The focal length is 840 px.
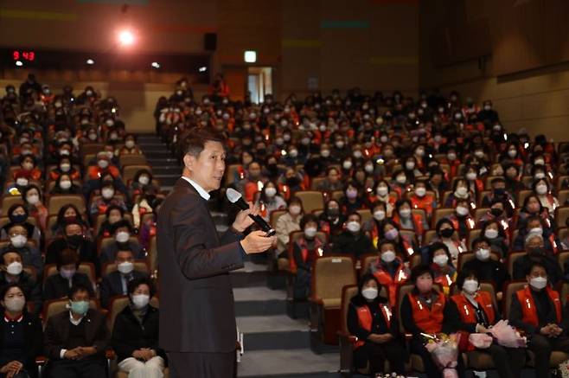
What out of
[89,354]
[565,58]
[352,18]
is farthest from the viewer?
[352,18]

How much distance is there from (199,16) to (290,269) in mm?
13225

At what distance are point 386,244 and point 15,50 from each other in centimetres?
1340

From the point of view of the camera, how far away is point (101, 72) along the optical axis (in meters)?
19.2

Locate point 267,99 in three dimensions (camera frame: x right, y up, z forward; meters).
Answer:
(-0.36, 1.92, 18.05)

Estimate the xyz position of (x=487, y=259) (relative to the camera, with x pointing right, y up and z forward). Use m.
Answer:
(1.86, -0.64, 7.67)

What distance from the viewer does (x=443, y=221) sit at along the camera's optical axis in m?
8.39

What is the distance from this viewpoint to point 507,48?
1631 cm

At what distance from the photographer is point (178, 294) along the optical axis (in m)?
2.53

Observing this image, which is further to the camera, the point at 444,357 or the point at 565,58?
the point at 565,58

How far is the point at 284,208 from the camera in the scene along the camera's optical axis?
9469mm

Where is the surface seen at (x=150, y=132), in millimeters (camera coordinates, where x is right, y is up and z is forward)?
(-2951, 1233, 18328)

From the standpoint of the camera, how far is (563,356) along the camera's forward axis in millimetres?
6656

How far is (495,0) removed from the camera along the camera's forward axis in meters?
16.9

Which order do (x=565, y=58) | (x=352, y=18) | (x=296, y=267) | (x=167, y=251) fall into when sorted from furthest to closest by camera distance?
(x=352, y=18)
(x=565, y=58)
(x=296, y=267)
(x=167, y=251)

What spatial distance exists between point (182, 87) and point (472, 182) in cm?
809

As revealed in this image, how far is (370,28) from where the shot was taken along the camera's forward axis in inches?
804

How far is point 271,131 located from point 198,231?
12.5 meters

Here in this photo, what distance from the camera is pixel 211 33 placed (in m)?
19.9

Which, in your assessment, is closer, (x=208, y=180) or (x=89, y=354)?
(x=208, y=180)

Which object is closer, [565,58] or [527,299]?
[527,299]

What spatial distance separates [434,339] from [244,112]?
1073 centimetres

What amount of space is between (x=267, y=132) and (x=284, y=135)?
81 centimetres
